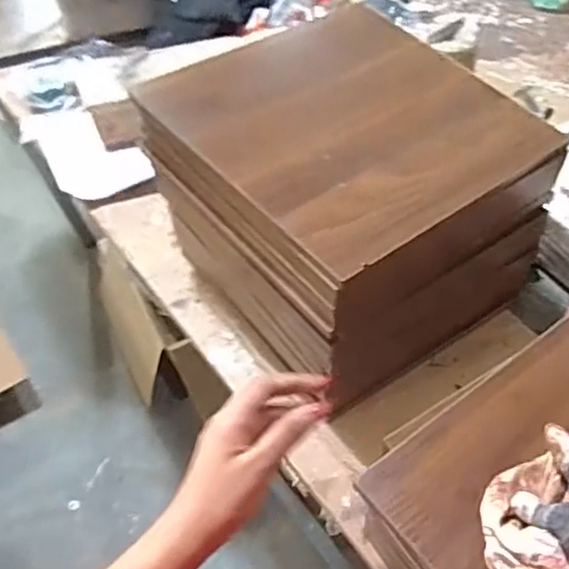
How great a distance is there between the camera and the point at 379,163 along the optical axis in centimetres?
61.5

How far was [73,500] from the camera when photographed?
164.9 cm

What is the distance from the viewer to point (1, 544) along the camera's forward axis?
5.589ft

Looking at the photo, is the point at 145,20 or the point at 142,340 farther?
the point at 142,340

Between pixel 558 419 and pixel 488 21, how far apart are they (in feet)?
3.28

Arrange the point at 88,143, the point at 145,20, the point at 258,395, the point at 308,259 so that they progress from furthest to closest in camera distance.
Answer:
the point at 145,20, the point at 88,143, the point at 308,259, the point at 258,395

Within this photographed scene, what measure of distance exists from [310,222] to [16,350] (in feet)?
5.15

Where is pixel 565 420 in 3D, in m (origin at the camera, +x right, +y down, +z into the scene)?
(0.218, 0.105, 0.438)

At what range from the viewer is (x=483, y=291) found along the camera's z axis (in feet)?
2.33

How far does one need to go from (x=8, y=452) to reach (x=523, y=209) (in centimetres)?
164.0

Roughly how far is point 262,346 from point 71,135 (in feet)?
1.65

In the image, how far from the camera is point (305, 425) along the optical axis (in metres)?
0.43

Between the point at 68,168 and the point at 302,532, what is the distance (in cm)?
91.9

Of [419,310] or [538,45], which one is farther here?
[538,45]

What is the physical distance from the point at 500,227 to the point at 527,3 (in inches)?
31.97

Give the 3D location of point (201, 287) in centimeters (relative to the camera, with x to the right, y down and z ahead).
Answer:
(-10.2, 1.0, 84.6)

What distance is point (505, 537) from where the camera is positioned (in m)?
0.37

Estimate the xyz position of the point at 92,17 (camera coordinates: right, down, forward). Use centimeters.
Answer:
(-30.5, -43.3, 120.3)

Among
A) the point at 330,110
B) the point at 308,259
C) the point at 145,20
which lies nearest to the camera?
the point at 308,259

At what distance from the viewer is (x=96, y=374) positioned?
185.1 cm

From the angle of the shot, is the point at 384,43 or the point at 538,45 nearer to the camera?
the point at 384,43

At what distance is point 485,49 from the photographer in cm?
113.2

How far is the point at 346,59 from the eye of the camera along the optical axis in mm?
763
